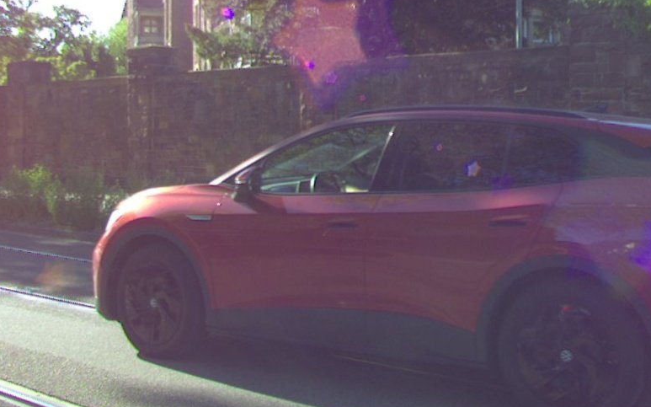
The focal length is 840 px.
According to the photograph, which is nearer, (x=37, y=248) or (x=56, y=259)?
(x=56, y=259)

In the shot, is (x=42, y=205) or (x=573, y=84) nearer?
(x=573, y=84)

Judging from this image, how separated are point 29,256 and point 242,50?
12.8 meters

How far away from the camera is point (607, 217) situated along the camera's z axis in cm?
400

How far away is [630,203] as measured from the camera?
3.99 m

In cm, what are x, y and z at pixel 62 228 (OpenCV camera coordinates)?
(-360, 31, 1206)

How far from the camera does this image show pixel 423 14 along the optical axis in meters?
18.6

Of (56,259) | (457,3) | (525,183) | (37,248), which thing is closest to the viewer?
(525,183)

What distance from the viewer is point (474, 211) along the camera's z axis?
14.4 ft

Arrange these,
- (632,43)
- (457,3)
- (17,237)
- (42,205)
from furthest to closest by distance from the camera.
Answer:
(457,3), (42,205), (17,237), (632,43)

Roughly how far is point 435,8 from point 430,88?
6.29 m

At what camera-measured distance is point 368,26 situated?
1965 cm

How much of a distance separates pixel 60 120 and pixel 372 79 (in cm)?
892

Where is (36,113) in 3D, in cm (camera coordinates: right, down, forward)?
(-645, -202, 1936)

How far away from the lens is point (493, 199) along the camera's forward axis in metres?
4.36

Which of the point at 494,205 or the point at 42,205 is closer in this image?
the point at 494,205

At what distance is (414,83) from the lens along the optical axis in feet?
39.8

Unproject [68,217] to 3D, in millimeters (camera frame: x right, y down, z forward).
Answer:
(-3555, 165, 12149)

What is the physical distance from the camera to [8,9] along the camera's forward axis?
46.5 metres

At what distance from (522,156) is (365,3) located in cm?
1793

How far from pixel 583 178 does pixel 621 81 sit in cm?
638

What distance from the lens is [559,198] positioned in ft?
13.8

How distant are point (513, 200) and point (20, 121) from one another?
17.4m
